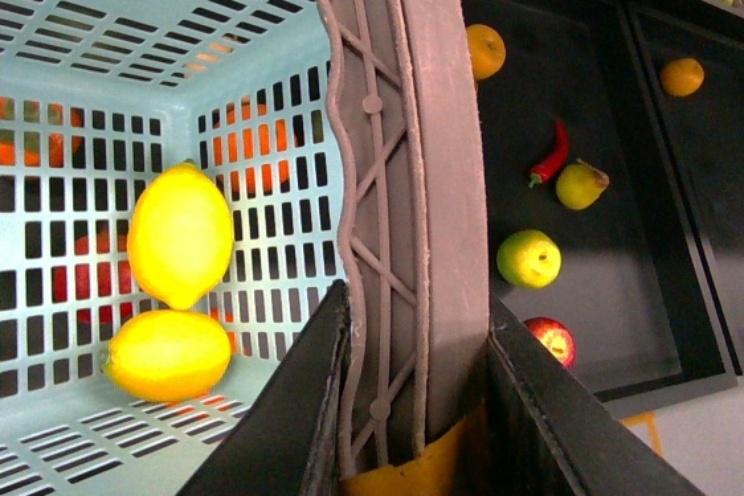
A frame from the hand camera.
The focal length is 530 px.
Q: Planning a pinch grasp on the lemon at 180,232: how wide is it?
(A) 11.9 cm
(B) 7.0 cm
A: (B)
